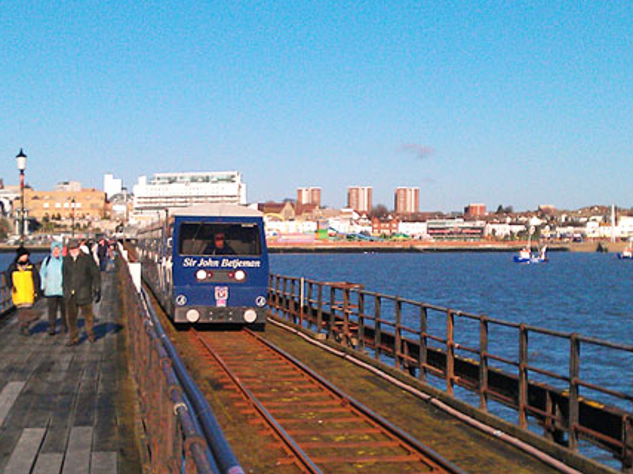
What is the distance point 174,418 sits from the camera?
16.8 feet

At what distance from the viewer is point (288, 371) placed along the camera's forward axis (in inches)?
606

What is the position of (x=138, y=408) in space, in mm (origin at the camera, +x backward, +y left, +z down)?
(-11072, 2229, 2146)

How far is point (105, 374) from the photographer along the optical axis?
1406 centimetres

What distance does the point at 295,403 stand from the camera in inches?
487

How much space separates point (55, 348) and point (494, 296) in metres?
58.6

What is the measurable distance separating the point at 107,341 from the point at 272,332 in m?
4.81

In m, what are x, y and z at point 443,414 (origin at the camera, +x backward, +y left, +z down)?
(-11.86, -1.68, 2.34)

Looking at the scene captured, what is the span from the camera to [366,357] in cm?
1664

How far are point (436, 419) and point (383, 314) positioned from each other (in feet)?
140

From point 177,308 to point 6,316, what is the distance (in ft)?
22.2

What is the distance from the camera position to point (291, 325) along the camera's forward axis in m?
23.9

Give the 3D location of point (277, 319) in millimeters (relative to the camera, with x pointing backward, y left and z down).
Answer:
(-25837, 1123, 2389)

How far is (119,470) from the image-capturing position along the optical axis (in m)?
8.27

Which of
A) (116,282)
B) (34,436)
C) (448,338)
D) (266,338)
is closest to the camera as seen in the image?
(34,436)

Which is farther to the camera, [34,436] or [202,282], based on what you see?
[202,282]

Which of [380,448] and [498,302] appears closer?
[380,448]

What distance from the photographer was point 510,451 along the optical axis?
391 inches

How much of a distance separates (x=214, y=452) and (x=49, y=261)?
50.7 ft

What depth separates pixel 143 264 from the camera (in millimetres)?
38684

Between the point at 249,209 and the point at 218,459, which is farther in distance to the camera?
the point at 249,209

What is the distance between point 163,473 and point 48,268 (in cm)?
1312

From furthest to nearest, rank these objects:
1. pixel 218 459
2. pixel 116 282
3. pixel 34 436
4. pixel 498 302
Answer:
pixel 498 302 → pixel 116 282 → pixel 34 436 → pixel 218 459
